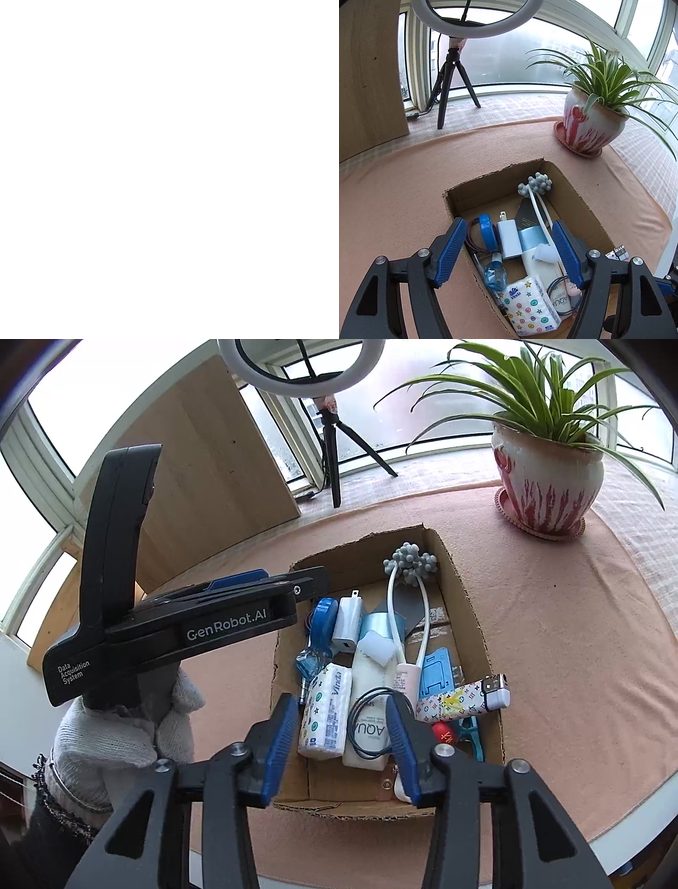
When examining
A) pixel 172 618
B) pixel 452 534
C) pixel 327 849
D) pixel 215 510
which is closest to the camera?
pixel 172 618

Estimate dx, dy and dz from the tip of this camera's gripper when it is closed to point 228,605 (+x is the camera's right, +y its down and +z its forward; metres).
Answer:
(-0.047, -0.048, -0.030)

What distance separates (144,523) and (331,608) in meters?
0.57

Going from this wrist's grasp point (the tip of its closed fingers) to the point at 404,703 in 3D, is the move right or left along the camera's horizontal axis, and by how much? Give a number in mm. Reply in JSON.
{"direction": "right", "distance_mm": 26}

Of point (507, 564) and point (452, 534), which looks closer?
point (507, 564)

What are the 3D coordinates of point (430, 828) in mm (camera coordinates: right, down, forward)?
(74, 162, 161)

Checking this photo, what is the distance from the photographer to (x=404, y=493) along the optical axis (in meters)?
0.41

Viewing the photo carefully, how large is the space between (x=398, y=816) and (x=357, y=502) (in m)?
0.47

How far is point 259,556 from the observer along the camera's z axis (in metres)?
0.45

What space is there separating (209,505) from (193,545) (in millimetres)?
123

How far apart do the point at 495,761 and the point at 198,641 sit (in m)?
0.18

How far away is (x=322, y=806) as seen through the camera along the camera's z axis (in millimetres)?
164

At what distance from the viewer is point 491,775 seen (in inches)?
2.52

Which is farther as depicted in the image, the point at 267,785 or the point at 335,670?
the point at 335,670

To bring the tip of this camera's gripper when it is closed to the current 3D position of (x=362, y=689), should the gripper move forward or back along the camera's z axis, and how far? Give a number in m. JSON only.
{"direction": "forward", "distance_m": 0.084}

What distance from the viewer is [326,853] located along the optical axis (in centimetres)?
17.5

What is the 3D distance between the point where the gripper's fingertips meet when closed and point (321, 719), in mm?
67

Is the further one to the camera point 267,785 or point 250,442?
point 250,442

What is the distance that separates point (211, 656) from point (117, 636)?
315 millimetres

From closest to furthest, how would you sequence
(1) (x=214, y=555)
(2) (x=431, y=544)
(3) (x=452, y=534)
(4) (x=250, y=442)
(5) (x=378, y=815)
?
(5) (x=378, y=815), (2) (x=431, y=544), (3) (x=452, y=534), (4) (x=250, y=442), (1) (x=214, y=555)

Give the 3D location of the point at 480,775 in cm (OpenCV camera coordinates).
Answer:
(4.4, 4.5, 6.4)

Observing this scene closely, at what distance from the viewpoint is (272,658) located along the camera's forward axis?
1.035ft

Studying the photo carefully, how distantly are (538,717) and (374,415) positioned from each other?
61.3cm

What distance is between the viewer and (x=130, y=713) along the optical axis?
93 millimetres

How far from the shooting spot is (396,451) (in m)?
0.48

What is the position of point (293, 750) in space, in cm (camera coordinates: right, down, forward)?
(-4.1, 10.3, 21.1)

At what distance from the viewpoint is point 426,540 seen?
258 millimetres
